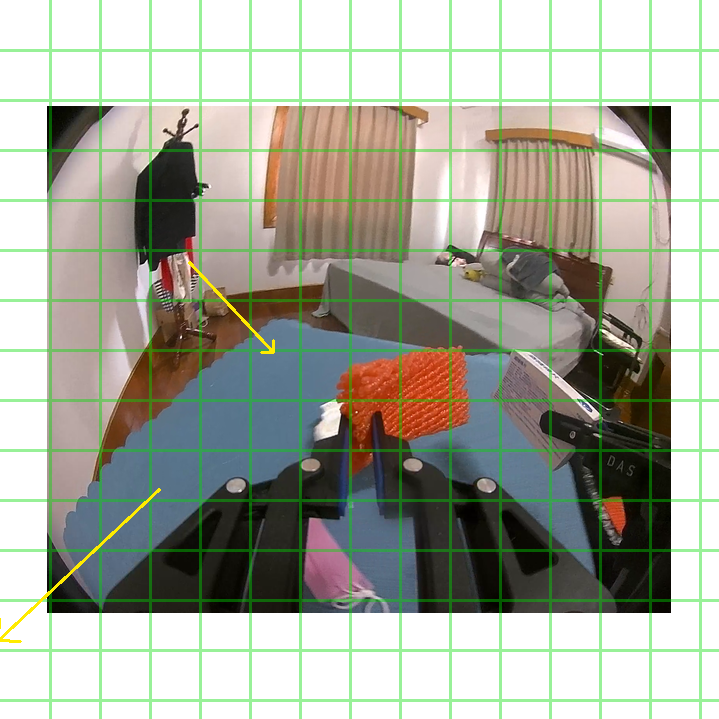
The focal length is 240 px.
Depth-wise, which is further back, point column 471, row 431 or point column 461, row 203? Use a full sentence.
Comparing point column 461, row 203 and point column 471, row 431, the more distant object is point column 461, row 203.
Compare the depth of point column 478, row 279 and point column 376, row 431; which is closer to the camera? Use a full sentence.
Comparing how far point column 478, row 279 and point column 376, row 431 are from the camera, the nearer is point column 376, row 431.
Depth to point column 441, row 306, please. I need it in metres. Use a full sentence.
Relative to the camera, point column 441, row 306 sits at a depth of 1.014 m.
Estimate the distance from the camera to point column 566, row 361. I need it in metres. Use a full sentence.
The range from the camera to point column 566, row 361 is 1.080 m.
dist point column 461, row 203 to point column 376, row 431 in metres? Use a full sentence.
The vector from point column 461, row 203 to point column 376, row 431 has a length of 3.796 m.
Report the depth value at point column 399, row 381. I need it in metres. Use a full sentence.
The image puts point column 399, row 381 at a depth of 0.132 m.
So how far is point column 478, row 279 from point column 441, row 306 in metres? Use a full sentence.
The actual distance between point column 478, row 279 and point column 441, row 306 is close to 1.210 m.
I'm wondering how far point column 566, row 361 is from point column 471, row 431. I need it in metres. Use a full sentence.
As the crow flies, point column 471, row 431 to point column 566, row 361 is 1.376 m.
